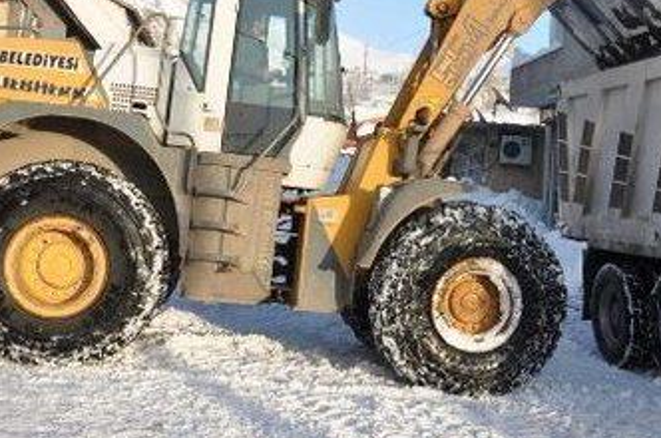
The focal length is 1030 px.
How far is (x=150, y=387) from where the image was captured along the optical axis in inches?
266

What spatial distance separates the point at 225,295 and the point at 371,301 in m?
1.06

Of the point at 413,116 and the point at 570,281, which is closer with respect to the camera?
the point at 413,116

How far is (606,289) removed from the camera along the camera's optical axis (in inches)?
356

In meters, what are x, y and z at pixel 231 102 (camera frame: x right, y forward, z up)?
(-0.73, 7.78, 0.87)

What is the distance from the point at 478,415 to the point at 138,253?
2.54 metres

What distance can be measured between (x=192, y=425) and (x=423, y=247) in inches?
79.3

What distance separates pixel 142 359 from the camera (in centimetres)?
772

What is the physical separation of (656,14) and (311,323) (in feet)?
13.9

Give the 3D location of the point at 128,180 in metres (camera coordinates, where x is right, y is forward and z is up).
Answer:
(-1.49, 7.90, 0.30)

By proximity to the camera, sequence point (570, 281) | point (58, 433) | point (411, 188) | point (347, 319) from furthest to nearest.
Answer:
point (570, 281)
point (347, 319)
point (411, 188)
point (58, 433)

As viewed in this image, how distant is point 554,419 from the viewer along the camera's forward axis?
6394 mm

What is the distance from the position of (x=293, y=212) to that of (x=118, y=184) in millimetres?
1237

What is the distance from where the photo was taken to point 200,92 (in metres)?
7.77

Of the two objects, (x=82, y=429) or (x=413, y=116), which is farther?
(x=413, y=116)

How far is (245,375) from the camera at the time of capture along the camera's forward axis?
7.24 m

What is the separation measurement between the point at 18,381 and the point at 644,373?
4836 mm

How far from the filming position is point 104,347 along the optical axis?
7237 millimetres

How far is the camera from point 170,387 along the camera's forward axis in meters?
6.77

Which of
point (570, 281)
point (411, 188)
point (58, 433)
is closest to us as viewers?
point (58, 433)

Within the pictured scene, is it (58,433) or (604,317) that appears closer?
(58,433)

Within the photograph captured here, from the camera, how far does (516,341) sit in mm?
7004

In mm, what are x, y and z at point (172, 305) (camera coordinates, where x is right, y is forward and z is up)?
(-1563, 10630, -855)
